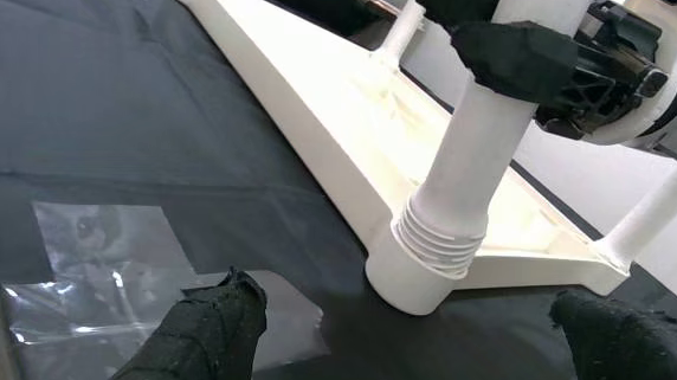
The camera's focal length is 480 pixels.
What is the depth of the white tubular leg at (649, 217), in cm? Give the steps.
Physical span ≈ 3.7 cm
Edge pixels: (636, 205), (662, 230)
Span in pixels = √((662 - 636)² + (230 - 205)²) = 36 px
Distance from the camera = focal length · physical span / span in pixels = 480 · 3.7 / 36 = 49.3 cm
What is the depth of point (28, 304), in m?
0.17
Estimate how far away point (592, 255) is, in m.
0.51
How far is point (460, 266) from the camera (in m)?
0.28
